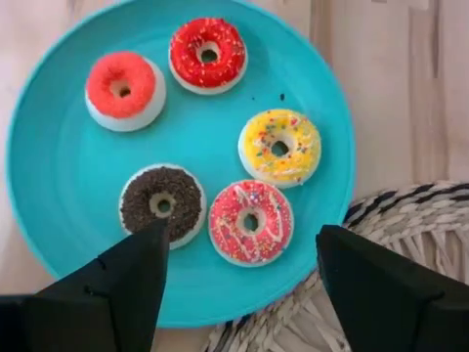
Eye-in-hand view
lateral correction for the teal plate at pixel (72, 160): left
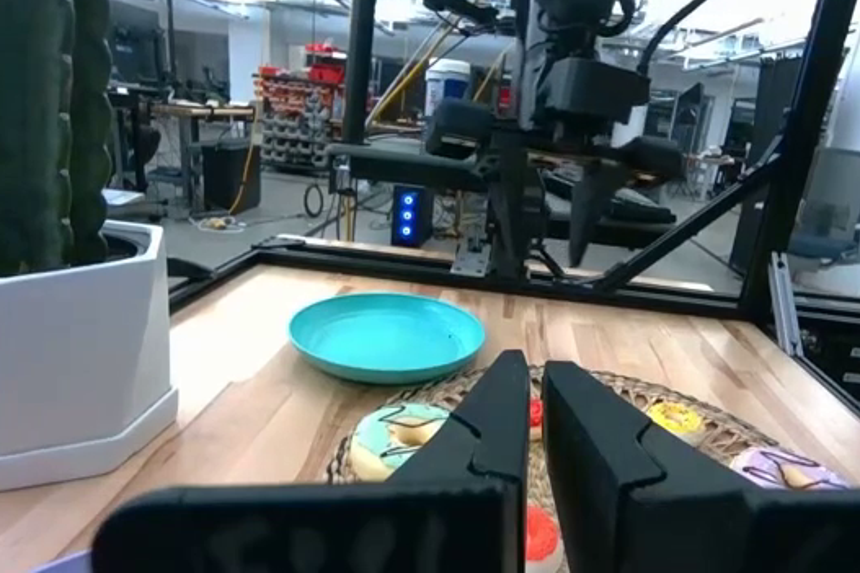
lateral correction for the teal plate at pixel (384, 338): left
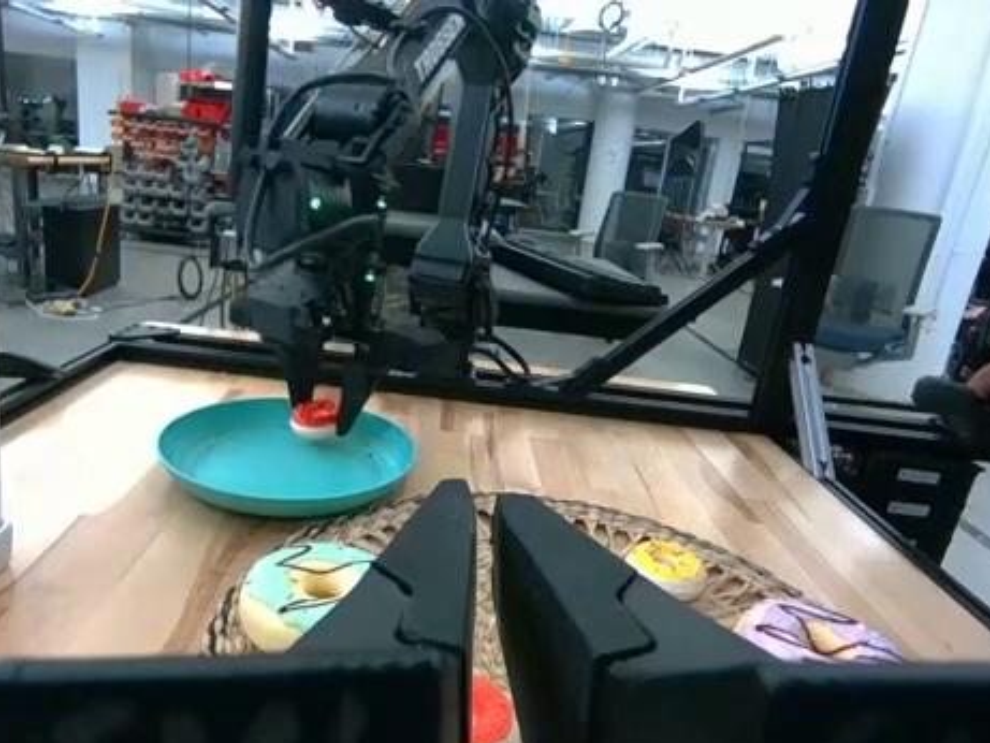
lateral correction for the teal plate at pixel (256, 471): left
